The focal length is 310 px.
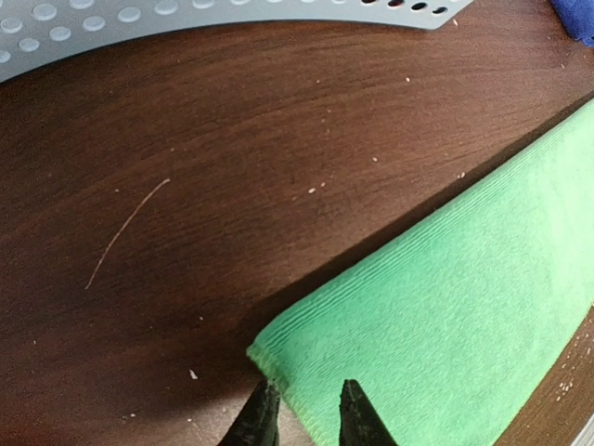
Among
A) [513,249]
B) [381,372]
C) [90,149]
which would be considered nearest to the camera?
[90,149]

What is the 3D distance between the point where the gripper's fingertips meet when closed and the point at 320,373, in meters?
0.030

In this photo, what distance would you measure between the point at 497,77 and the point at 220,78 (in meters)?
0.182

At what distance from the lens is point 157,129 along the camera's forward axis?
11.1 centimetres

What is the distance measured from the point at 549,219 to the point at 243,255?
0.202 m

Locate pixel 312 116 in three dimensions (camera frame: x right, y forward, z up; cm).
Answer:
(0.3, 12.9, 5.0)

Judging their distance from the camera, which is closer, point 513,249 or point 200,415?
point 200,415

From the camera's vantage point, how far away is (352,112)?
5.29 inches

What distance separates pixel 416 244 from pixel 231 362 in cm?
9.6

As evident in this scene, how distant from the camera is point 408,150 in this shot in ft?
0.466

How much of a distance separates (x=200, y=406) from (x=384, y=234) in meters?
0.108

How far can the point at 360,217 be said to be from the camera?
13.3 cm

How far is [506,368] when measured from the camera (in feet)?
0.507

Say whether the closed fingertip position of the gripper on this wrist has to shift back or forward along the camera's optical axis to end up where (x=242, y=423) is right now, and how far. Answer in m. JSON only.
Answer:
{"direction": "back", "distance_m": 0.026}

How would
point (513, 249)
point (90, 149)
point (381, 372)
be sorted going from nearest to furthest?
1. point (90, 149)
2. point (381, 372)
3. point (513, 249)

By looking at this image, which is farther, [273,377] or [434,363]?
[434,363]

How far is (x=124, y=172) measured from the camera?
10.7 cm

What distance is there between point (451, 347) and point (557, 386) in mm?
155

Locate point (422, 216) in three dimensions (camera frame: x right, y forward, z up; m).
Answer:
(0.056, 0.142, 0.008)

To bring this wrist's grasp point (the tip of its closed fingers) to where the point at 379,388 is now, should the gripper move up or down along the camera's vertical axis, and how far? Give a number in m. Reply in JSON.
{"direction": "down", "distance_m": 0.019}

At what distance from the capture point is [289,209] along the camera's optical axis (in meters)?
0.124

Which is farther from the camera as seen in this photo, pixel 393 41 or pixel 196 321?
pixel 393 41

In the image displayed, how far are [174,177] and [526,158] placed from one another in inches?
8.13

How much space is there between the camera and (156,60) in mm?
111

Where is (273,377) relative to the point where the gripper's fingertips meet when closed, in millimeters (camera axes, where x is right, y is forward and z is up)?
(-14, 23, -5)

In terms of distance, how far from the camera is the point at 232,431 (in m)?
0.064

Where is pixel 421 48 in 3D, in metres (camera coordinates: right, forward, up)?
(0.067, 0.150, 0.106)
